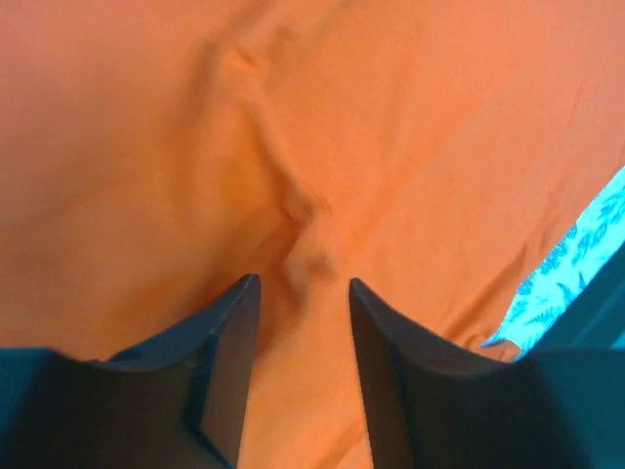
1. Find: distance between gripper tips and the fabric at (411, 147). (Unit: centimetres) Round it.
10
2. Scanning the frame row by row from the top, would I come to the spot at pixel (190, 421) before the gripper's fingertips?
no
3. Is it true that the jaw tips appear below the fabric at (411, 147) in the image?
yes
